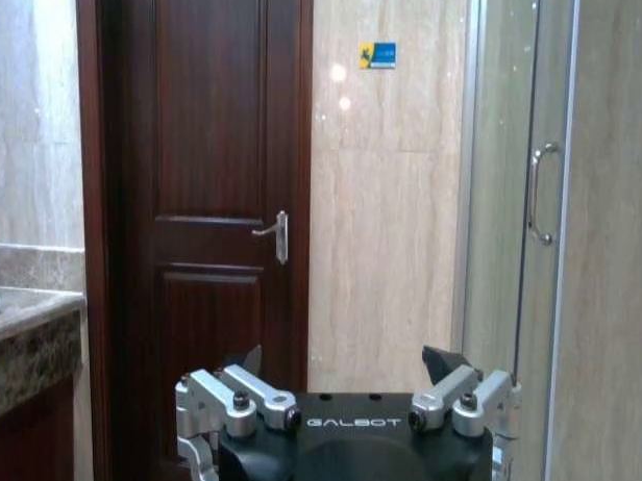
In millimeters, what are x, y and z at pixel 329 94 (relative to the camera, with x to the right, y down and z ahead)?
(32, -380, 1176)

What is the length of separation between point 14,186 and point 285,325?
107.0cm

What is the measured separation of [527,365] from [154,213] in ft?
4.27

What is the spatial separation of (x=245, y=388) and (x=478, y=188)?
1.13 meters

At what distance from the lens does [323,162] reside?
1.19 meters

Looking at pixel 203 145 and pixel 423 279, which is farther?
pixel 203 145

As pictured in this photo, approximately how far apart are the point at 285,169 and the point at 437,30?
0.64 metres

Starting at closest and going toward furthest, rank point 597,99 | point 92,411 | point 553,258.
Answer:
point 553,258 → point 597,99 → point 92,411

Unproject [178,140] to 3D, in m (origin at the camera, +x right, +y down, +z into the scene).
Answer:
(-0.548, -0.292, 1.318)

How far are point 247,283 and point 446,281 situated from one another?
74.5 centimetres

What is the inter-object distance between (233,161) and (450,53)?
827 millimetres

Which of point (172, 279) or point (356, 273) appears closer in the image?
point (356, 273)

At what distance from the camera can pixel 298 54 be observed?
1.16 m

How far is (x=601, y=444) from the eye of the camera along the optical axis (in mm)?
1183

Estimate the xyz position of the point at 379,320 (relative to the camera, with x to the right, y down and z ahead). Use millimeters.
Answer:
(211, 212, 1208)

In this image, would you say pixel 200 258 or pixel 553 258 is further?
pixel 200 258

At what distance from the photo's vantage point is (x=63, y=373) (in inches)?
47.88

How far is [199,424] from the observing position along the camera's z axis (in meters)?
0.15

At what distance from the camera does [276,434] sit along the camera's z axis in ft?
0.43

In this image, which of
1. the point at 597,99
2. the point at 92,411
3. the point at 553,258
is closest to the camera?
the point at 553,258

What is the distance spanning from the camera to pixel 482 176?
3.641ft

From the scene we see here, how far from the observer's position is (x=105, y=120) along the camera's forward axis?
1.24m

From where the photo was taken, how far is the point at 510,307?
848 millimetres
